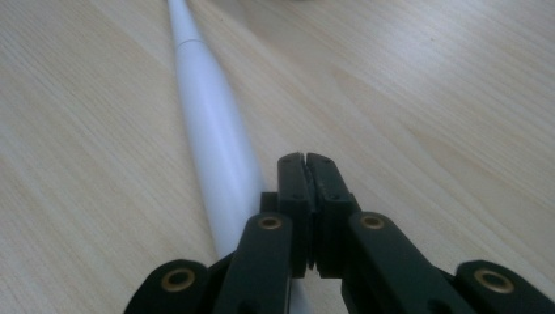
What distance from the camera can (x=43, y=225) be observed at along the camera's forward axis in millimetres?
116

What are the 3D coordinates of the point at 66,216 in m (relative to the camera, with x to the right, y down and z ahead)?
(-0.088, 0.025, 0.118)

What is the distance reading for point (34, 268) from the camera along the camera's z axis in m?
0.110

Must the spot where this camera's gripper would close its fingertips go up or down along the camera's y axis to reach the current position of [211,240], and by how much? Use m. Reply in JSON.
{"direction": "down", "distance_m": 0.028}

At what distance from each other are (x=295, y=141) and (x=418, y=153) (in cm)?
6.3

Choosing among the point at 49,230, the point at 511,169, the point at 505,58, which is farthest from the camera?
the point at 505,58

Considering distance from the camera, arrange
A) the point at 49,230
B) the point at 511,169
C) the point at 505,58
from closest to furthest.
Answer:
the point at 49,230
the point at 511,169
the point at 505,58

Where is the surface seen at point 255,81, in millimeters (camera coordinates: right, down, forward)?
(-11, -40, 154)

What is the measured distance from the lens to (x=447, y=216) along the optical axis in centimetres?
13.2

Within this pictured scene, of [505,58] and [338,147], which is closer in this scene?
[338,147]

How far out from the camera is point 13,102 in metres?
0.137

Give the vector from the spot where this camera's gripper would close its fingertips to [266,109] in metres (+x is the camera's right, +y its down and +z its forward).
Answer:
(-0.014, -0.031, 0.035)

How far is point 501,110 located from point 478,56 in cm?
3.9

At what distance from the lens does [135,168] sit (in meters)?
0.129

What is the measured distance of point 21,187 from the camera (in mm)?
121

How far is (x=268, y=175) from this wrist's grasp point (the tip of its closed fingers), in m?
0.018

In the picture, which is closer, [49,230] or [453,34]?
[49,230]

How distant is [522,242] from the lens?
13.0 cm

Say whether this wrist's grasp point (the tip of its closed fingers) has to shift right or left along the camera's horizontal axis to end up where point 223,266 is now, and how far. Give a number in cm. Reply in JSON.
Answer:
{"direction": "left", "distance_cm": 2.1}

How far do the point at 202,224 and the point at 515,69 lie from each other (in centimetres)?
20.3

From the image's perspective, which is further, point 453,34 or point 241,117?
point 453,34

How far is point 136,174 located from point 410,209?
126mm

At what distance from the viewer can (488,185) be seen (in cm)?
14.1

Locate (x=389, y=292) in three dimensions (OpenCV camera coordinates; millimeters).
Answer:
(20, 24, 50)

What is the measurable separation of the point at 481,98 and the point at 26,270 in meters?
0.233

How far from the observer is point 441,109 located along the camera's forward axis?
0.157 meters
